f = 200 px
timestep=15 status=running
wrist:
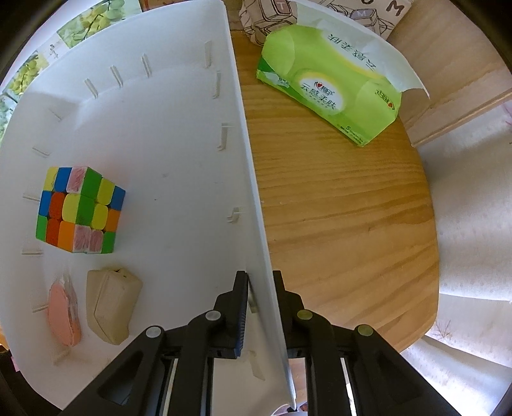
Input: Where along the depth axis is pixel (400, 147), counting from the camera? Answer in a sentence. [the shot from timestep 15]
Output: The camera is 18.6cm from pixel (400, 147).
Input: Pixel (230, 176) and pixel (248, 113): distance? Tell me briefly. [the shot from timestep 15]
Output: Close to 6.6cm.
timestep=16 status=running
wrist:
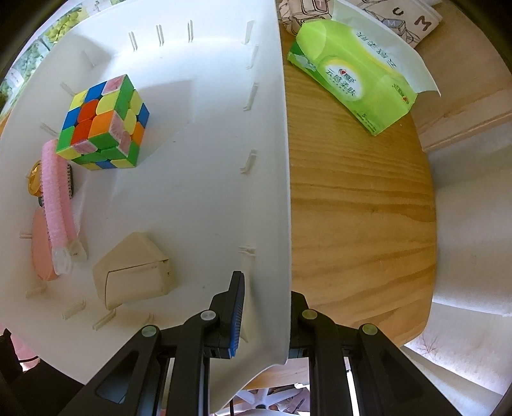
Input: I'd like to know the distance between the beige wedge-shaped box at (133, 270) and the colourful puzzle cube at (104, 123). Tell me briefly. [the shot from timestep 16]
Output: Somewhere around 9.7cm.
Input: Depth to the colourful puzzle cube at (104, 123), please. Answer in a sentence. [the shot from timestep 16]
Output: I'd say 8.1cm.
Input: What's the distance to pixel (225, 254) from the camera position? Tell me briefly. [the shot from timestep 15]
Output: 14.4cm from the camera.
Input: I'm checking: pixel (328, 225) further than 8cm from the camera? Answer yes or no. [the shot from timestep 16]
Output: Yes
